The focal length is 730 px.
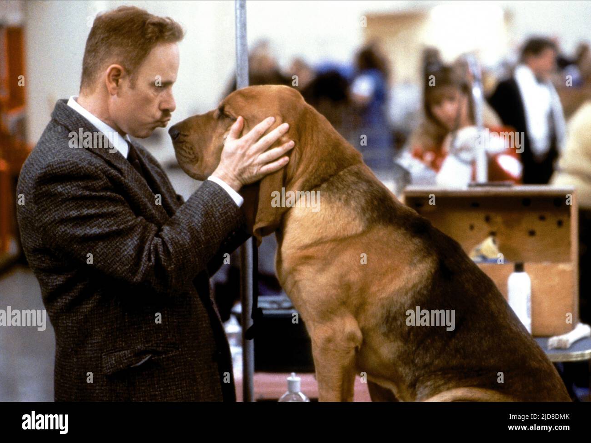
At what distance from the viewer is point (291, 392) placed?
247 cm

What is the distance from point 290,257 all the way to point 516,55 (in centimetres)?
461

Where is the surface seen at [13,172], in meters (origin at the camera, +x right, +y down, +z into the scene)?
(-2.65, -0.46, 6.83)

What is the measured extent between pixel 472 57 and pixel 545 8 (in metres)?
1.45

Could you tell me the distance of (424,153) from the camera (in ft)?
14.4

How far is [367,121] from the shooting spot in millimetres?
6586

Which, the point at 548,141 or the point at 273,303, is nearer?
the point at 273,303

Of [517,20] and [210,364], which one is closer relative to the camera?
[210,364]

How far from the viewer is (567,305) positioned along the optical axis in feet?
8.67

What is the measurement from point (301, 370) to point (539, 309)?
0.95 metres

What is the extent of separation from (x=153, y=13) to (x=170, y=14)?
1871 millimetres

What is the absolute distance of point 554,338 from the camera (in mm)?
2523

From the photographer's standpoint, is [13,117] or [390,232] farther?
[13,117]

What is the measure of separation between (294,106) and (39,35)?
2.86 metres

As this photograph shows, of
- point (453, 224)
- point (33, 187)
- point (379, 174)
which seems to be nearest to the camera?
point (33, 187)

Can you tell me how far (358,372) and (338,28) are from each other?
6038 mm

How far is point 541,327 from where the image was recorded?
8.78ft

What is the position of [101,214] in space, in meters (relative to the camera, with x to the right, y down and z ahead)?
(-0.50, -0.02, 1.89)

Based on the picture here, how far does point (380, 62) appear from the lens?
7.44 m

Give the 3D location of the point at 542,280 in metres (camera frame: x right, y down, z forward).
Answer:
(0.90, 0.22, 2.64)

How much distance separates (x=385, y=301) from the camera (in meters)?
2.02

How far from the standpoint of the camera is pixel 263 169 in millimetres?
1982

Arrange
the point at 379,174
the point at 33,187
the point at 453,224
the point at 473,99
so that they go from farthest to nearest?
1. the point at 379,174
2. the point at 473,99
3. the point at 453,224
4. the point at 33,187
